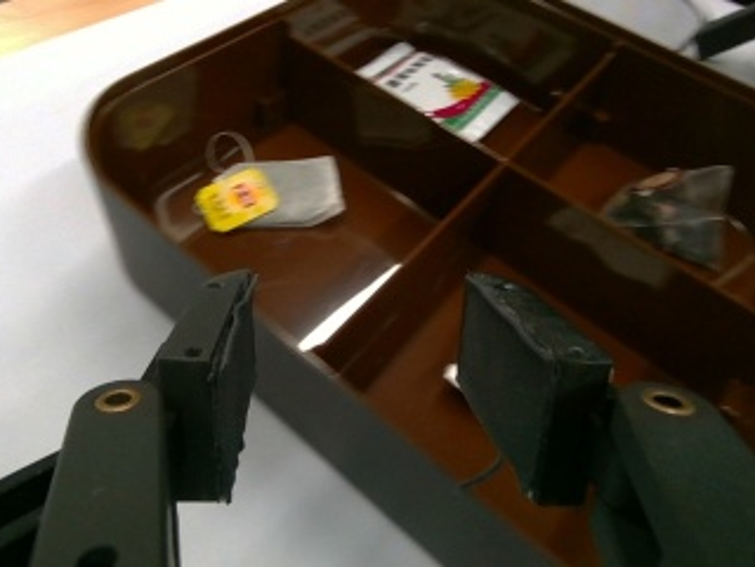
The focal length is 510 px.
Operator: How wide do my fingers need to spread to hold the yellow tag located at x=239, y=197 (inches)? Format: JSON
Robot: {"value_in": 1.3}
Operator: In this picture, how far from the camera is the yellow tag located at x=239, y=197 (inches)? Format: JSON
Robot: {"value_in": 9.3}
